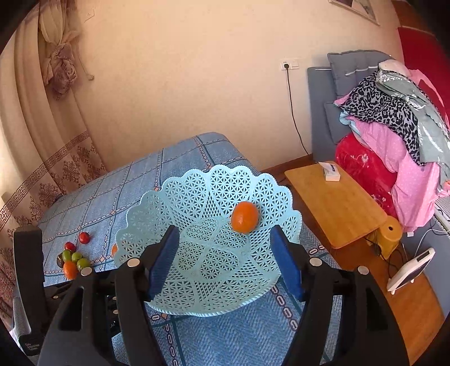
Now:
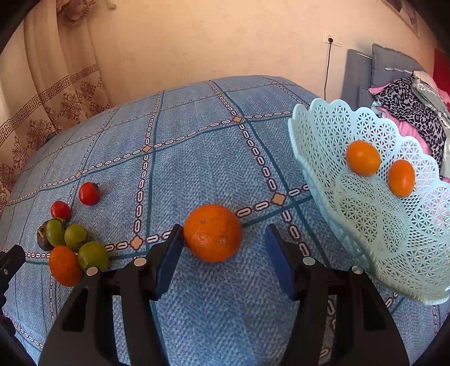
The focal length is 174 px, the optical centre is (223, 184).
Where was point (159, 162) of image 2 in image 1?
[116, 221]
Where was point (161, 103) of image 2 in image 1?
[127, 176]
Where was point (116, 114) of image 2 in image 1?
[101, 184]
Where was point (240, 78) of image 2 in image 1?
[181, 143]
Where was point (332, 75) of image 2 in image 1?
[297, 99]
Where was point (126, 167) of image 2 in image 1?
[102, 223]
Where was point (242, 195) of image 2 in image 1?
hidden
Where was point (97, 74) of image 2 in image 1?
[89, 139]
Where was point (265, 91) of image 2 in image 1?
[185, 158]
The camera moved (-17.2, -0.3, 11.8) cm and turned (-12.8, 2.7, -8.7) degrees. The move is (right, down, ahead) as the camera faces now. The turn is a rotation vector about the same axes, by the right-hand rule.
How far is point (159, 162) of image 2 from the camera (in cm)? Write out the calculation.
Match in image 1: (116, 221)
Lens distortion: too large to triangulate
Depth ~ 18.7 cm
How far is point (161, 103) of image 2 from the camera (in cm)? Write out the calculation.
Match in image 1: (127, 176)
Lens distortion: too large to triangulate
Depth ~ 31.8 cm
